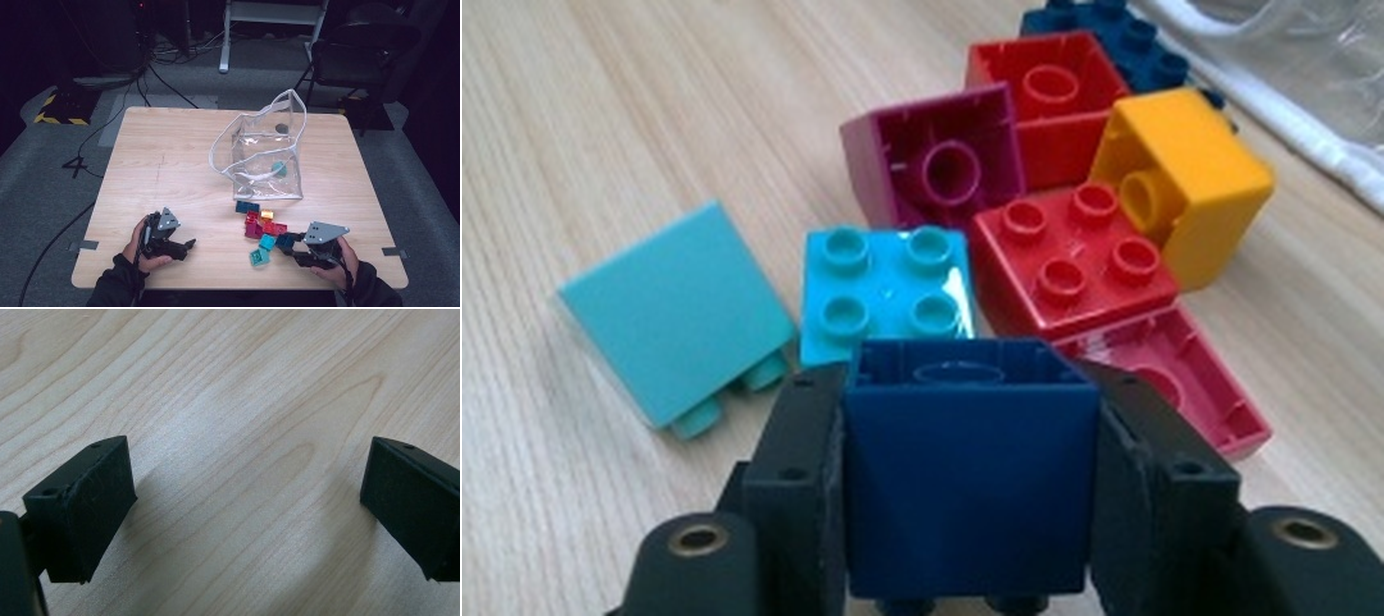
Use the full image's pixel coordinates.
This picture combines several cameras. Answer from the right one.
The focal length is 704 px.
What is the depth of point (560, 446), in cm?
13.4
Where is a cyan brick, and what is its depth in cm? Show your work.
Location: (888, 288)
Endpoints: (801, 296), (972, 296)
Size in pixels = 972 − 801 = 171 px
Actual size ≈ 3.2 cm
Depth = focal length × actual size ÷ size in pixels = 704 × 3.2 ÷ 171 = 13.2 cm
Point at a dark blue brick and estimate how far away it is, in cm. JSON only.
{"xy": [969, 478], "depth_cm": 8.5}
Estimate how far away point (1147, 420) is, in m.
0.08
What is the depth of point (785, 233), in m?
0.17
